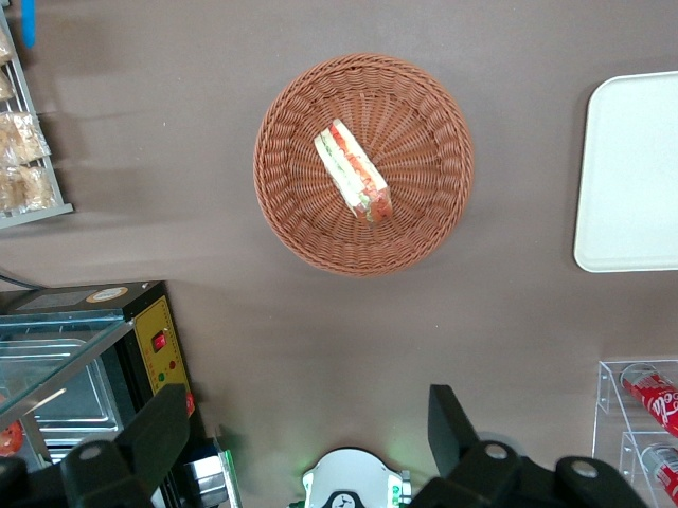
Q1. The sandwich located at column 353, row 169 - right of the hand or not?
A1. Yes.

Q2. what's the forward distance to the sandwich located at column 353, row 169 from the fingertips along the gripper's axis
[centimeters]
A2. 37.5

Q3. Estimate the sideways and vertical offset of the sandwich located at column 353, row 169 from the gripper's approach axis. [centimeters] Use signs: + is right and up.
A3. 2.9, 10.5

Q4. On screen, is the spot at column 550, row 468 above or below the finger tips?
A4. Below.

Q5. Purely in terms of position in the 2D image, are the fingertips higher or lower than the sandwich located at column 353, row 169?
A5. Lower.

